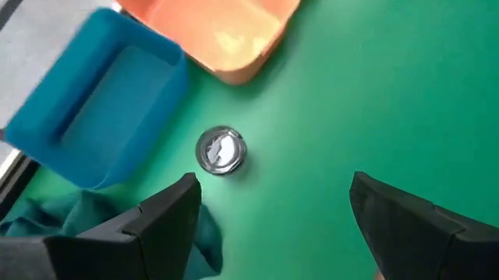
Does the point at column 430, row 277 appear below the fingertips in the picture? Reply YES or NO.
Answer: YES
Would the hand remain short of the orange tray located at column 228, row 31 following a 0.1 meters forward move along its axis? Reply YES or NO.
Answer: YES
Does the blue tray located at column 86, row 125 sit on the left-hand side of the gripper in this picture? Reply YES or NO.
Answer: YES
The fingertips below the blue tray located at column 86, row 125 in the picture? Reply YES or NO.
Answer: YES
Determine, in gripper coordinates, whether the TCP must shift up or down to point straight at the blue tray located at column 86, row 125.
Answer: down
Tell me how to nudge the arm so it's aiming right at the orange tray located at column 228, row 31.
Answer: left 0.045 meters and up 0.081 meters
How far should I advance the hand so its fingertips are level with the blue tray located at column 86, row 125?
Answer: 0.223 meters
